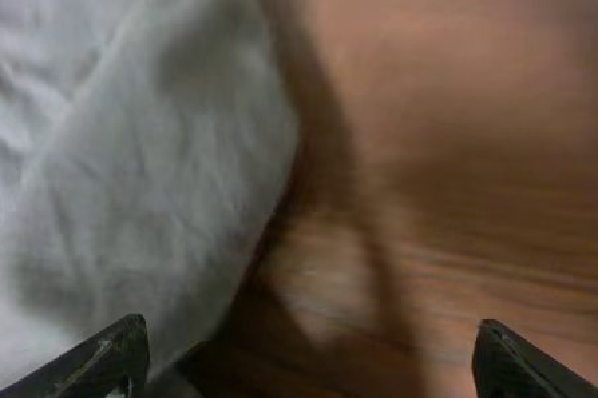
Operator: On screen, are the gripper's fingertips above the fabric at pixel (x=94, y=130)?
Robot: no
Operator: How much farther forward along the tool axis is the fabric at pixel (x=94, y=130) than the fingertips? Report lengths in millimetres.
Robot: ~95 mm
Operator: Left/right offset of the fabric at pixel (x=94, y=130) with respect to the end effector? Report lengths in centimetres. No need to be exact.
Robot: left 9 cm
